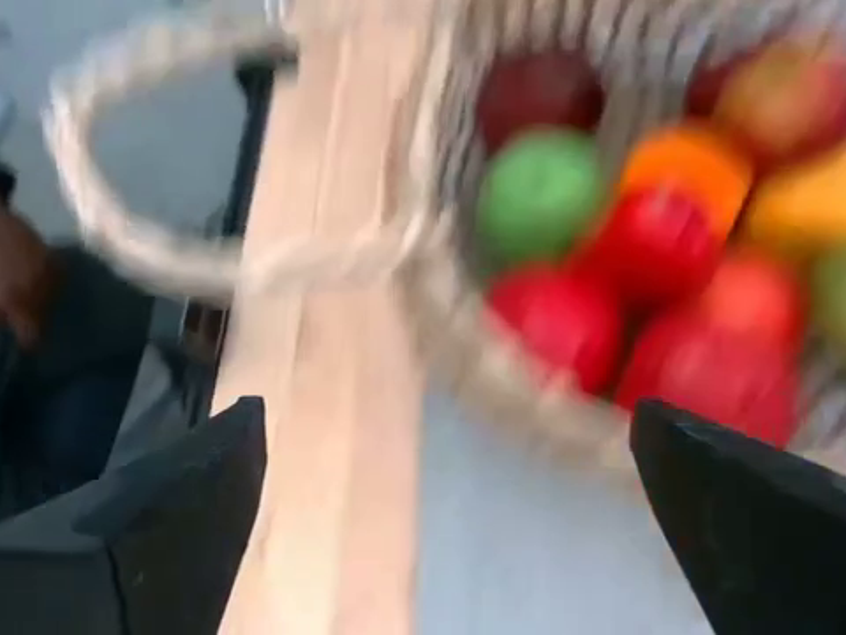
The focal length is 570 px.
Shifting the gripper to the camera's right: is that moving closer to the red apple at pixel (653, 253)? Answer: yes
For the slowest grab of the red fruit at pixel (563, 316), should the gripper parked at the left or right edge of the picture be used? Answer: left
